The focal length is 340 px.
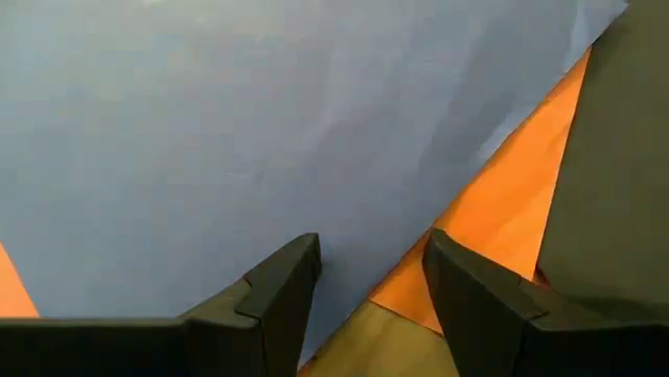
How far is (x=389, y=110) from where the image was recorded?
0.120 meters

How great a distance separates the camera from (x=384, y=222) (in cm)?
11.1

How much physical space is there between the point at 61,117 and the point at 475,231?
16.4 cm

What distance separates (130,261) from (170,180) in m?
0.031

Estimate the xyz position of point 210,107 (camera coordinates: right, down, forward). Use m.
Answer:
(-0.049, -0.032, 0.129)

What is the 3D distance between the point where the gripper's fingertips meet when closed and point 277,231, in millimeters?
31

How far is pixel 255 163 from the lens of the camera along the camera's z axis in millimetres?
120

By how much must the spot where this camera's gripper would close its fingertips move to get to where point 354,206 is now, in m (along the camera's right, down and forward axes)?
(-0.004, -0.014, 0.004)

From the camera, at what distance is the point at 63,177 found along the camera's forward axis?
0.415 feet

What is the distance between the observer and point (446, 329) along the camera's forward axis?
0.090 m

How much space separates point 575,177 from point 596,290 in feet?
0.113

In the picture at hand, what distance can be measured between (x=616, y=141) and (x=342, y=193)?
3.53 inches

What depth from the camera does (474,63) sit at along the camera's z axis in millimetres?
122

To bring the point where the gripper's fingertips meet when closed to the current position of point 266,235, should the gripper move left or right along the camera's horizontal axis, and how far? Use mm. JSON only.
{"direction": "left", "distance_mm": 34}

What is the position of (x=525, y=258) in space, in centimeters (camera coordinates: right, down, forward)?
(5.7, 2.0, 10.3)

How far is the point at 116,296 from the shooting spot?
0.112 metres

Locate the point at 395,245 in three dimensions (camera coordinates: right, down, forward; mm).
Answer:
(19, 17, 110)

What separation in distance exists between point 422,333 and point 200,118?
0.109m

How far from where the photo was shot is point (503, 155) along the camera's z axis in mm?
114

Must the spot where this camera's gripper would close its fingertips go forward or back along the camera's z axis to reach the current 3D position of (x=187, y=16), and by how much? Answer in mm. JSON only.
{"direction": "forward", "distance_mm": 34}

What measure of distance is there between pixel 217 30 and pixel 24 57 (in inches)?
3.49

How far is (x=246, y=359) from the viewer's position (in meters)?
0.051
